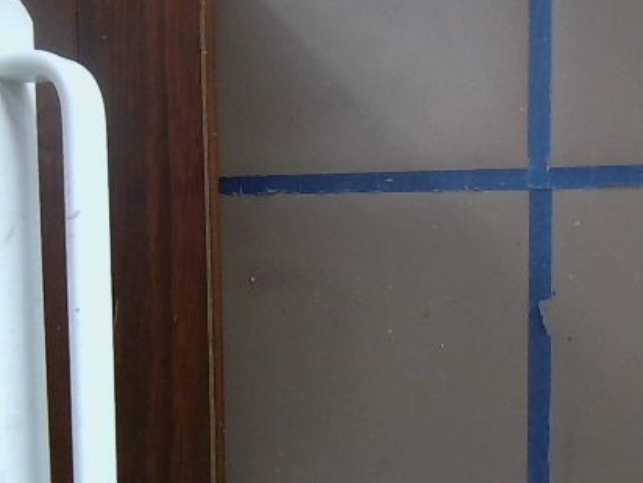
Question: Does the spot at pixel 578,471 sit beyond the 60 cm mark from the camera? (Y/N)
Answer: N

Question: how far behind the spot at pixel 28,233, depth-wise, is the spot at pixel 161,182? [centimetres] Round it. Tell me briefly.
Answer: by 9 cm

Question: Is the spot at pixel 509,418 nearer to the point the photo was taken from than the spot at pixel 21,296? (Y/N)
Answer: N

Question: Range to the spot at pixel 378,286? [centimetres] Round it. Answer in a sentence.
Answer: It's about 35 cm away.

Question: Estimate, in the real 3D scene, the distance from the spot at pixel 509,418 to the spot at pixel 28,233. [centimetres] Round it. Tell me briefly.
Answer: Around 22 cm.

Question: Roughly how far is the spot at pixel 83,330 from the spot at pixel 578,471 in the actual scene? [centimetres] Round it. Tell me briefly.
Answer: Around 23 cm.

